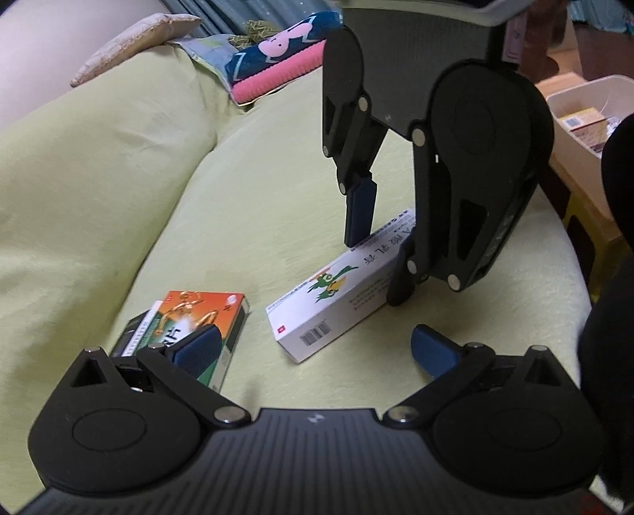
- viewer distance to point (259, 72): 36 inches
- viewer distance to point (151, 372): 3 inches
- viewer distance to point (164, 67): 25 inches
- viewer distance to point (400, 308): 7 inches
